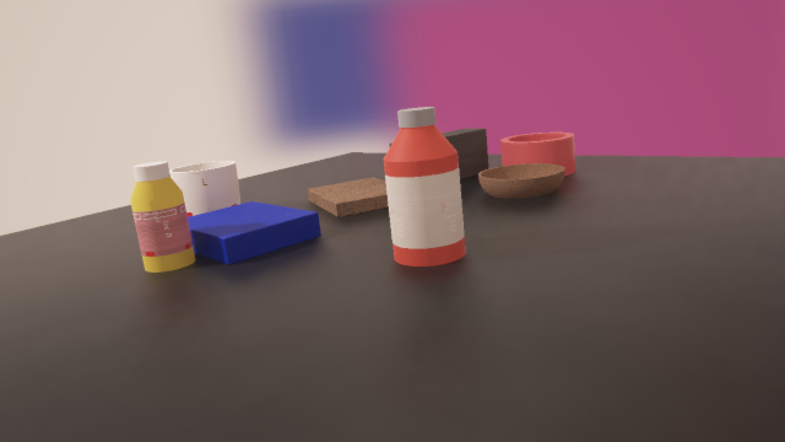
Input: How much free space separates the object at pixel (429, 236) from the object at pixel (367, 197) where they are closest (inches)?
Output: 6.7
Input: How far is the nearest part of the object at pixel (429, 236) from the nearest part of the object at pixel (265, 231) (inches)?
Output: 4.5
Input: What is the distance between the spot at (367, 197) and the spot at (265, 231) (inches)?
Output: 6.5
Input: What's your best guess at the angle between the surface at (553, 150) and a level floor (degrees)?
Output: 90
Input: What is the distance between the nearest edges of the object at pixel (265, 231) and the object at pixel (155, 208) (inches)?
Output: 0.3
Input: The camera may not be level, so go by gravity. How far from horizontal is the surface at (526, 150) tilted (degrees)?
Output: 90
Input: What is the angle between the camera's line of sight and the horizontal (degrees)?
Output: 14
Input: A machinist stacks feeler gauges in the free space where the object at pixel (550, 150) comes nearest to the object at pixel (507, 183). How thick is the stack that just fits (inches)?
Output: 0.6
